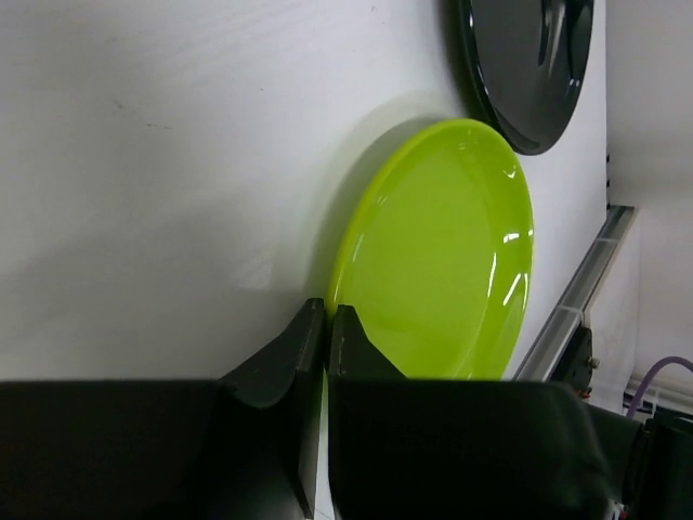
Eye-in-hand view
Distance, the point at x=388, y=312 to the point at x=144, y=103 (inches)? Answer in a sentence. The vector from the point at x=388, y=312 to the point at x=144, y=103 has a length of 4.6in.
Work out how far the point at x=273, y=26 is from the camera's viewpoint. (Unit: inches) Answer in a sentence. From the viewpoint of this photo, the point at x=273, y=26 is 4.8in away.
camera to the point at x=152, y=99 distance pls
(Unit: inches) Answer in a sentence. Along the camera's viewing axis, the point at x=152, y=99 is 4.0in out.
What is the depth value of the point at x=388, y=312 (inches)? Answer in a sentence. The camera is separated from the point at x=388, y=312 by 7.0in.
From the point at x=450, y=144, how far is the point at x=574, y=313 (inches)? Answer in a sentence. Between the point at x=450, y=144 and the point at x=574, y=313, the distance is 10.1in.
